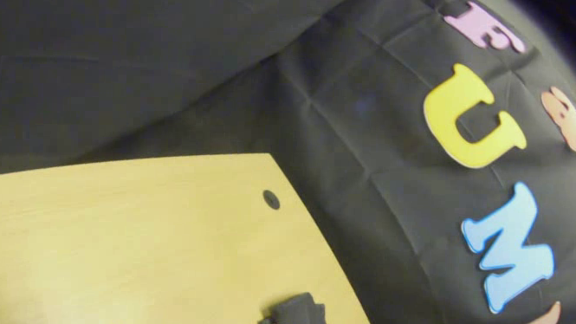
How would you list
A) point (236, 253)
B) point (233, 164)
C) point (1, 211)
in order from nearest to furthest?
1. point (1, 211)
2. point (236, 253)
3. point (233, 164)

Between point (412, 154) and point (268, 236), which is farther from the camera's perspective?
point (412, 154)

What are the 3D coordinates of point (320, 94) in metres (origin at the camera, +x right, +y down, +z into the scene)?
(0.127, -0.267, 0.953)

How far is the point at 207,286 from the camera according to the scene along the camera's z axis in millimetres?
374

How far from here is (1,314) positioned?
4.82 inches

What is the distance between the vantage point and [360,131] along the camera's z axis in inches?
34.76

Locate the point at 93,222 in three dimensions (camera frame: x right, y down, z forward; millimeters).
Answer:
(-262, 85, 300)

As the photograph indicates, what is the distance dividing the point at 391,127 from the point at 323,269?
0.525 metres

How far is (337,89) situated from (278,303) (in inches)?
30.07

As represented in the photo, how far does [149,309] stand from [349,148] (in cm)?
77.4

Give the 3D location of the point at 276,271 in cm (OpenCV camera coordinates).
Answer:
(-1.4, 24.8, 52.2)

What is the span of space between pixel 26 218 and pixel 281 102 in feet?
3.017

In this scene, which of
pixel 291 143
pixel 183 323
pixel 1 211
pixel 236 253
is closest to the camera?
pixel 1 211

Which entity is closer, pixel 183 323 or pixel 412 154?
pixel 183 323

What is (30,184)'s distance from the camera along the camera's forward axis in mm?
256

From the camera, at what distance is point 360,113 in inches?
34.89

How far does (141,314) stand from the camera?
10.32 inches

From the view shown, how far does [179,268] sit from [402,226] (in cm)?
67.7

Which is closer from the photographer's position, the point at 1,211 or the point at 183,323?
the point at 1,211

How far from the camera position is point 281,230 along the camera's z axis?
630mm

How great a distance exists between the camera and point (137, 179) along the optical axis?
41.2cm

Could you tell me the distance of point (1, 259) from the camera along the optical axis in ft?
0.535

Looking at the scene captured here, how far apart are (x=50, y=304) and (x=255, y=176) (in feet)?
1.862
